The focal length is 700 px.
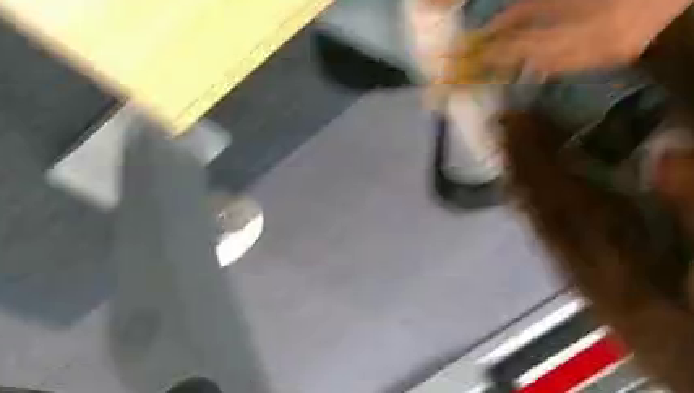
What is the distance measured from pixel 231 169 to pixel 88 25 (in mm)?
1269

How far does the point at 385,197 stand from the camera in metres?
2.193

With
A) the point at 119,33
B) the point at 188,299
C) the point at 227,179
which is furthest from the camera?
the point at 227,179

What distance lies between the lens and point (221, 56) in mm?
615

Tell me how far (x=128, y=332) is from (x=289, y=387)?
163.3 centimetres

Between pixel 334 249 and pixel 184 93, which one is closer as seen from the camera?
pixel 184 93

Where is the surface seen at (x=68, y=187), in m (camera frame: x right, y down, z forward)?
(-0.638, -0.021, 1.565)

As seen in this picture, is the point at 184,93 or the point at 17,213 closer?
the point at 184,93

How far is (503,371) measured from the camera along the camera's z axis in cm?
345.3

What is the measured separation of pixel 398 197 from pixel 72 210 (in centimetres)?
100.8

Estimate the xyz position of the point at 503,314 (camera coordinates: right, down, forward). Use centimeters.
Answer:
(69.6, 53.2, 319.1)

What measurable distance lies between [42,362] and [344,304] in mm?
1052

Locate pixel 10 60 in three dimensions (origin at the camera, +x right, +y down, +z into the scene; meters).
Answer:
(-0.636, -0.256, 1.292)

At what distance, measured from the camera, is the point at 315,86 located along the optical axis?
1738mm

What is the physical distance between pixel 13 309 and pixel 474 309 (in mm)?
1905

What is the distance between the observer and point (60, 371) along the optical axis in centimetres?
203.5

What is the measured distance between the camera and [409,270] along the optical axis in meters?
2.577

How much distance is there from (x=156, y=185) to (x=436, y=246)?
1.318m

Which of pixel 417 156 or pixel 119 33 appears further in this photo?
pixel 417 156

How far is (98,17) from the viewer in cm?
53.6

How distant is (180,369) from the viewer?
120.0 centimetres

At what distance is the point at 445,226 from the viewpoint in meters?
2.471

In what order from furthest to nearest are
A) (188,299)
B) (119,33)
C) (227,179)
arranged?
1. (227,179)
2. (188,299)
3. (119,33)
